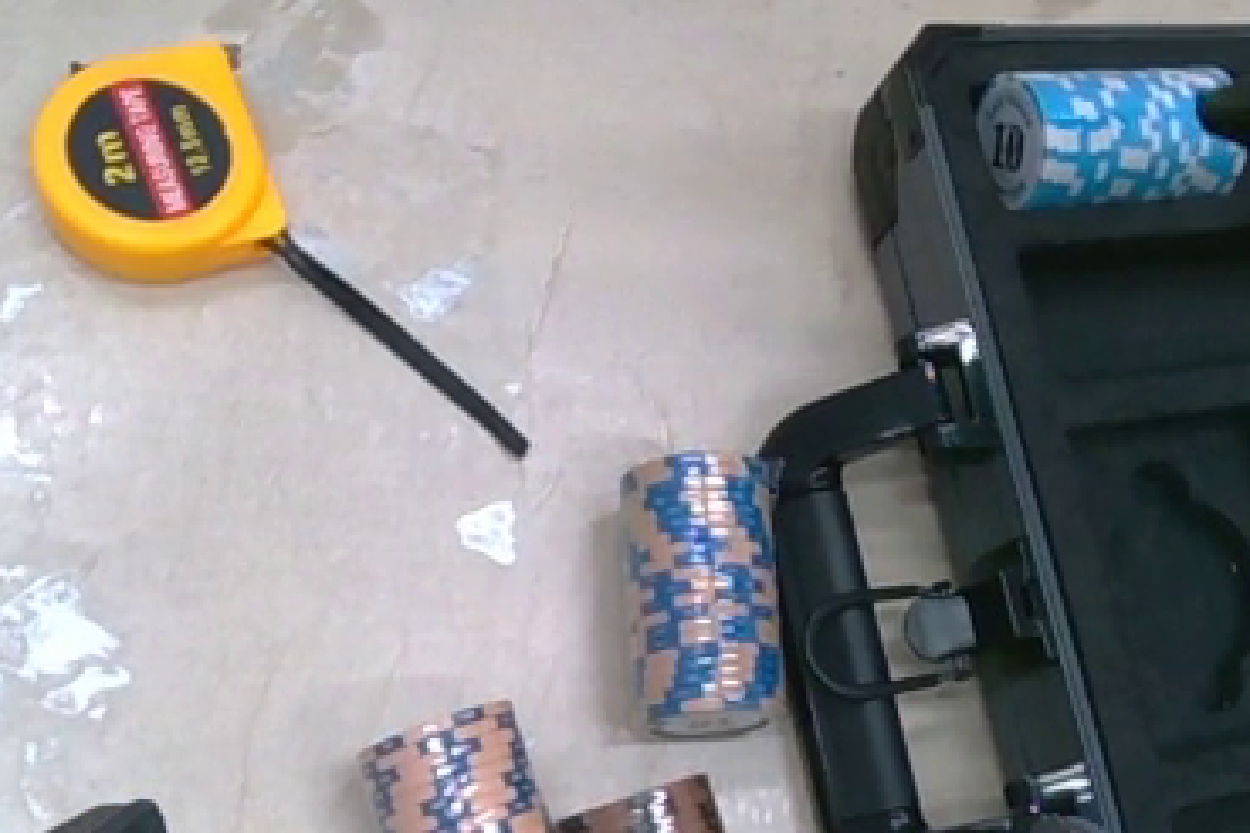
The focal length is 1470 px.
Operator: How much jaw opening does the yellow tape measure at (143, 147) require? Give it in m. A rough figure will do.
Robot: Around 0.06 m across.
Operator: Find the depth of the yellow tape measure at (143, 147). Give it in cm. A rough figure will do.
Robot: Looks like 37 cm.
